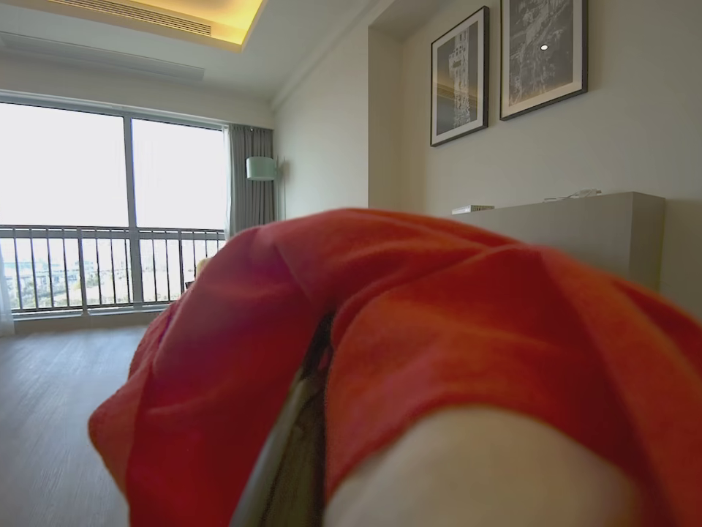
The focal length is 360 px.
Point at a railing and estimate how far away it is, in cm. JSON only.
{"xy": [77, 268], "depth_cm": 314.0}
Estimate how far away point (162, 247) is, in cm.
341.9
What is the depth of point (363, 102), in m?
2.21
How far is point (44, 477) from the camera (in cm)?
107.9
